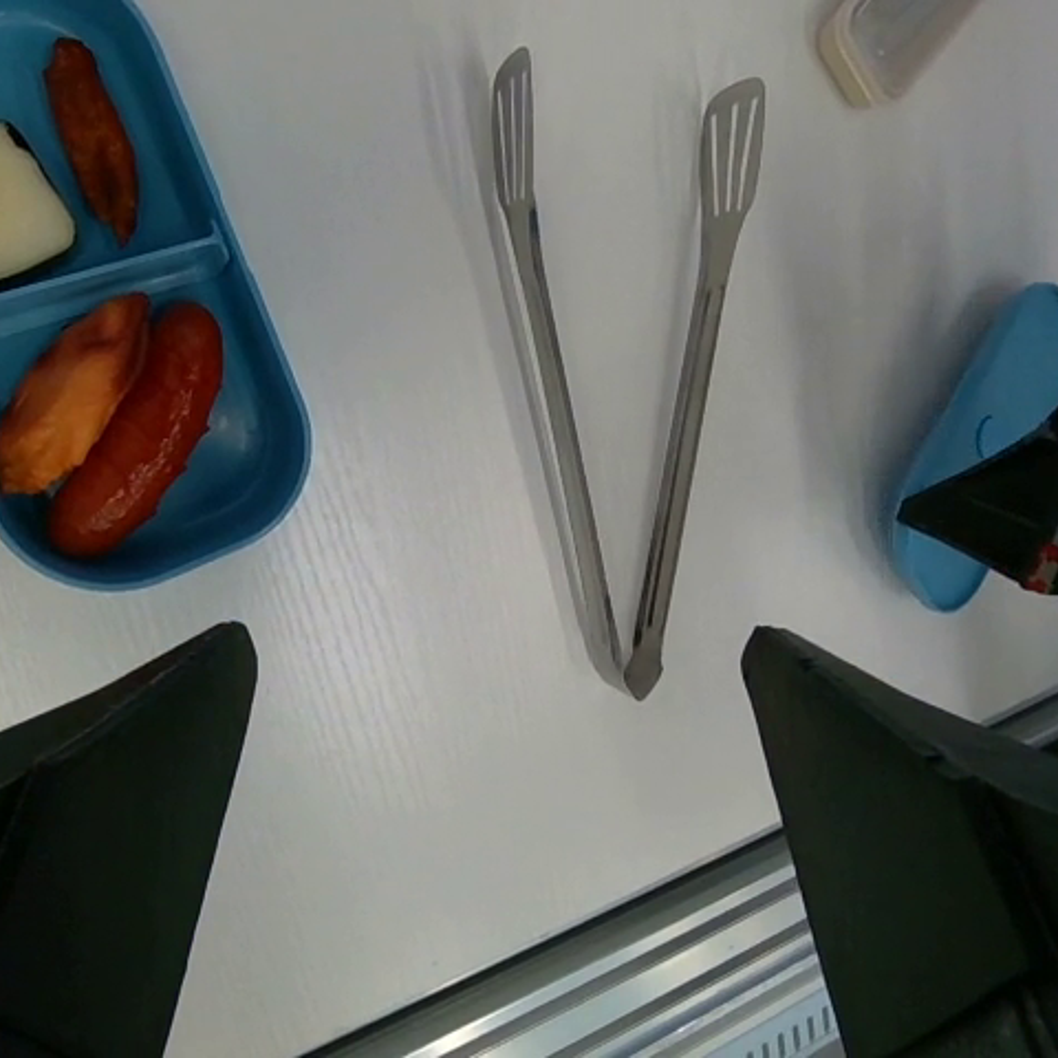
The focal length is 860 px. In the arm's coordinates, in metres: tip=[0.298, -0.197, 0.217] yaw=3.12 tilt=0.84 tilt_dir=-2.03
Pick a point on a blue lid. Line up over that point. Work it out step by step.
Blue lid: pixel (1026, 364)
Where the gripper would land: (285, 526)
Error right in the image ≈ 0.399 m
Error up in the image ≈ 0.078 m
Image right, in the arm's axes = (cos(yaw), sin(yaw)) = (cos(3.12), sin(3.12)) = (-1.000, 0.022)
Image up, in the arm's axes = (-sin(yaw), cos(yaw)) = (-0.022, -1.000)
Move = error right × image right + error up × image up = 0.399 × (-1.000, 0.022) + 0.078 × (-0.022, -1.000) = (-0.401, -0.069) m
New position = tip + move = (0.298, -0.197) + (-0.401, -0.069) = (-0.103, -0.266) m
Distance to move = √((-0.401)² + (-0.069)²) = 0.407 m
Already lined up (within 0.02 m)? 0.407 ≥ 0.02, so no
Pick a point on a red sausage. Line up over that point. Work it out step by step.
Red sausage: pixel (157, 424)
Where the gripper would land: (285, 526)
Error right in the image ≈ -0.047 m
Error up in the image ≈ 0.039 m
Image right, in the arm's axes = (cos(yaw), sin(yaw)) = (cos(3.12), sin(3.12)) = (-1.000, 0.022)
Image up, in the arm's axes = (-sin(yaw), cos(yaw)) = (-0.022, -1.000)
Move = error right × image right + error up × image up = -0.047 × (-1.000, 0.022) + 0.039 × (-0.022, -1.000) = (0.046, -0.040) m
New position = tip + move = (0.298, -0.197) + (0.046, -0.040) = (0.344, -0.237) m
Distance to move = √(0.046² + (-0.040)²) = 0.061 m
Already lined up (within 0.02 m)? 0.061 ≥ 0.02, so no
